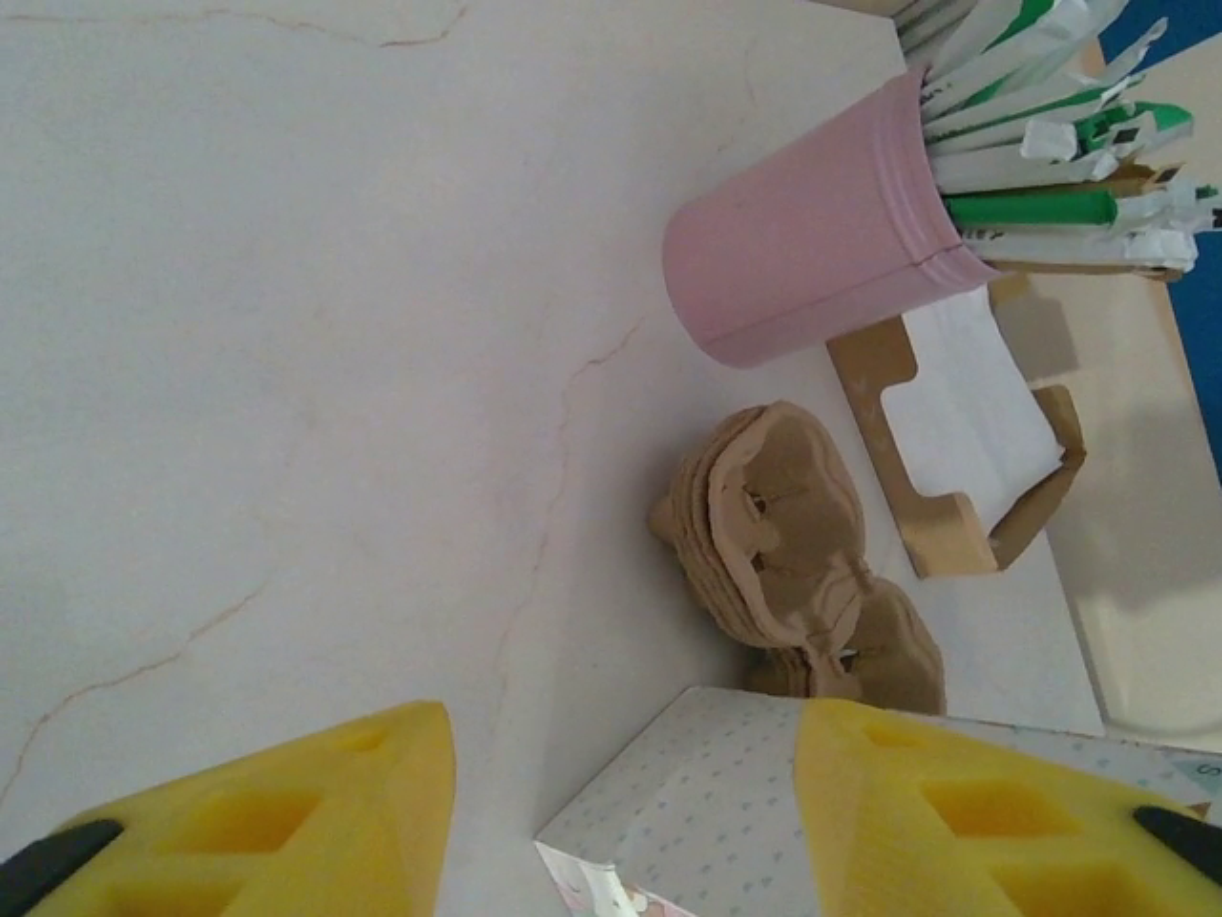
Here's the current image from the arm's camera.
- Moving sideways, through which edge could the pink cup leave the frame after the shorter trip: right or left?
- right
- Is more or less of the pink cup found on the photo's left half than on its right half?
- less
